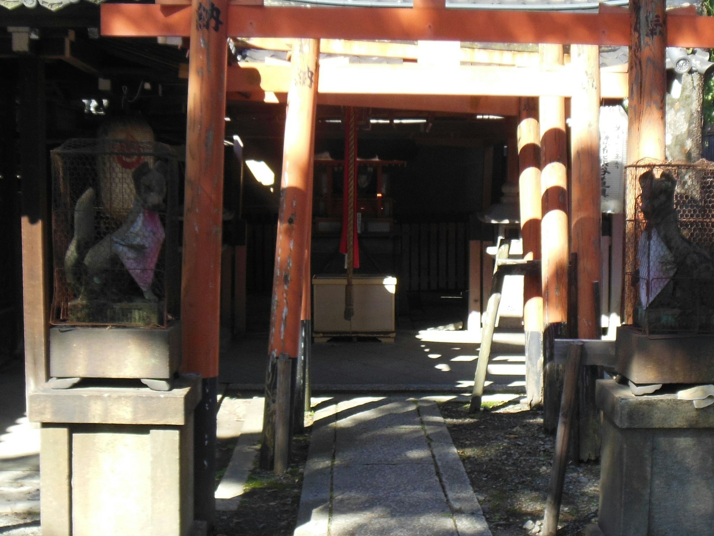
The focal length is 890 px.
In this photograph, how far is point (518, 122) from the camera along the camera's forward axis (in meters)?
8.64

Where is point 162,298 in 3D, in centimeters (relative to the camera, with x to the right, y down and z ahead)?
(-91, 14, 423)

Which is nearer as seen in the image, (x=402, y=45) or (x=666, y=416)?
(x=666, y=416)

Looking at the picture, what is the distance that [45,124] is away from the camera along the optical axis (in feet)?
23.8

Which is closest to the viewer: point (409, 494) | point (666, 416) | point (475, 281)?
point (666, 416)

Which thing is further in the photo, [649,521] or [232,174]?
[232,174]

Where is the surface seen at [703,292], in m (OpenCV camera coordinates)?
(1.59, 0.11, 4.00)

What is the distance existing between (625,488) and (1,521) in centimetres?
335

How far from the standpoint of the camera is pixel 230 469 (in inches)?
231

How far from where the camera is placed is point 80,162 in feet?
14.6

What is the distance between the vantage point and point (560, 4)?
797 centimetres

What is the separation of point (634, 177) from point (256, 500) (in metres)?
2.89

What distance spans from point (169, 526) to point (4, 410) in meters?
3.57

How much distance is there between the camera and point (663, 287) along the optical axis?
3974 millimetres

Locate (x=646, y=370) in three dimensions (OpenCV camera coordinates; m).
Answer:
(1.30, 0.46, 3.93)

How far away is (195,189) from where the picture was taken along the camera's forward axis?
4.53 m

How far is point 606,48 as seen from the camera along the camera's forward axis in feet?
26.7

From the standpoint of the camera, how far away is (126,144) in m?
4.17

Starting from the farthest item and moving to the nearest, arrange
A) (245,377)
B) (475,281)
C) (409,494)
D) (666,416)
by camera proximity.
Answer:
(475,281), (245,377), (409,494), (666,416)

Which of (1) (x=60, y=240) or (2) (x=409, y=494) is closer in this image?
(1) (x=60, y=240)

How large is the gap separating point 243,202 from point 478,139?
3.26 metres

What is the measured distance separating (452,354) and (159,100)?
161 inches

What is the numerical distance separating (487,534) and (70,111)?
5578mm
